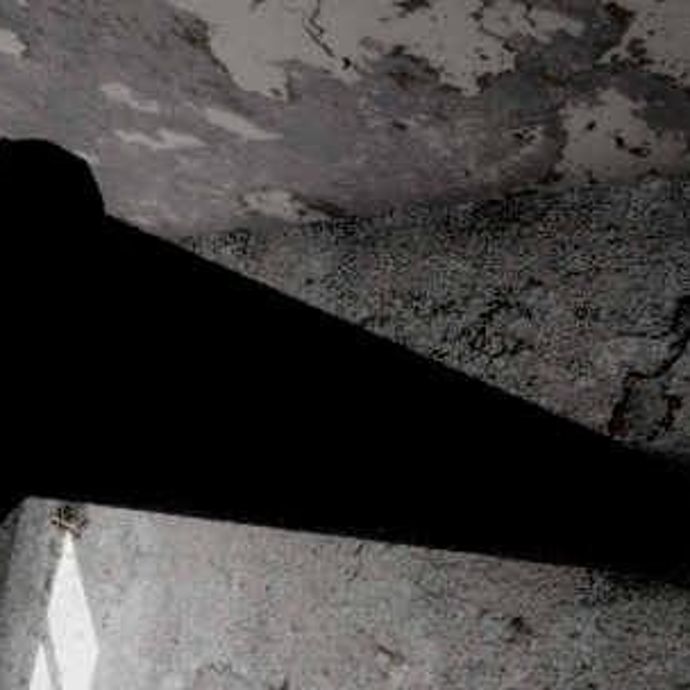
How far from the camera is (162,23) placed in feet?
11.7

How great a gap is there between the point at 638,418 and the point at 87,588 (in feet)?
17.4

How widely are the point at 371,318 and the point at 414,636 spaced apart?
215cm

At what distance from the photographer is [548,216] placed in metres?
4.44

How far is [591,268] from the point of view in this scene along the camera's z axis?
4.16m

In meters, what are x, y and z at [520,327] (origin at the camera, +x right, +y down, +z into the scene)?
(1.01, -0.07, 4.34)

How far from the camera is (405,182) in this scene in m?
4.77

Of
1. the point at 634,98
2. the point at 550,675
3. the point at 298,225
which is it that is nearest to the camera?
the point at 634,98

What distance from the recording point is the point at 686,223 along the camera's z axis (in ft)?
12.8

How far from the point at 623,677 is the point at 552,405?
1.43 metres

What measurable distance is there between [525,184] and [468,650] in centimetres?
269

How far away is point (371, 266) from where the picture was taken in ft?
17.4

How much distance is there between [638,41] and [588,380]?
1650 millimetres

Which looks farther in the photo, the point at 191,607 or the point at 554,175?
the point at 191,607

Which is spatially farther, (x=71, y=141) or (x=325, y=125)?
(x=71, y=141)

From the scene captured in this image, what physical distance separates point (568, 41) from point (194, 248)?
446 centimetres

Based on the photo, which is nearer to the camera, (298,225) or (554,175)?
(554,175)

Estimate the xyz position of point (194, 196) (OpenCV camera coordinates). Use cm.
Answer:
(-121, -114, 588)

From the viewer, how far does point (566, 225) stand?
4342mm

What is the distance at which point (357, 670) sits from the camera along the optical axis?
438cm

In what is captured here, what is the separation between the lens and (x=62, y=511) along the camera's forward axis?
734cm

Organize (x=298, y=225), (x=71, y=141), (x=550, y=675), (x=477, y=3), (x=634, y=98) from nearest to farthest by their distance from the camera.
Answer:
(x=477, y=3) < (x=634, y=98) < (x=550, y=675) < (x=71, y=141) < (x=298, y=225)

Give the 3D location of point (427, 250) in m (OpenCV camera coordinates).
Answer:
(0.53, -0.59, 4.98)
